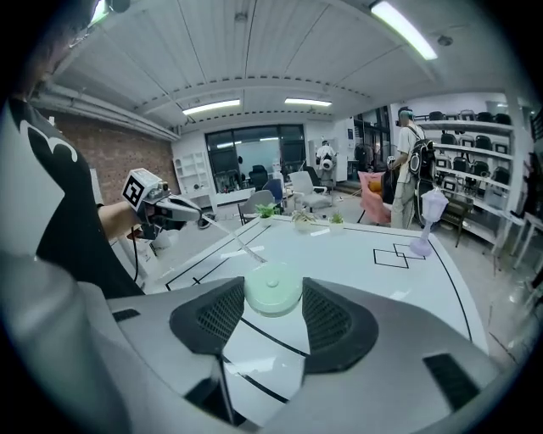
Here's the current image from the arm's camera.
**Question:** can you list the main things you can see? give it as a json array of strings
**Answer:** ["round pale green object", "gripper with black ridged jaws", "white table with black lines", "small green plants", "pale purple object", "office chairs", "pink chair", "shelves with dark items", "person standing with a backpack", "person in a black top", "second handheld gripper", "ceiling lights", "brick wall"]

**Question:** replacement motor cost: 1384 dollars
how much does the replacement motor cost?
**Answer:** 1384 dollars

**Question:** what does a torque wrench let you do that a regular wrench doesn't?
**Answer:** it lets you tighten a bolt to a specific torque so you don't over- or under-tighten it.

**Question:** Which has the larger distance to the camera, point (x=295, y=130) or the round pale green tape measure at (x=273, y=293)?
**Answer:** point (x=295, y=130)

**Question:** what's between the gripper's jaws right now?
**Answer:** it's holding a round, pale green object between its two black jaws.

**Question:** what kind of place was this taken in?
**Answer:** an indoor workshop or lab-like office

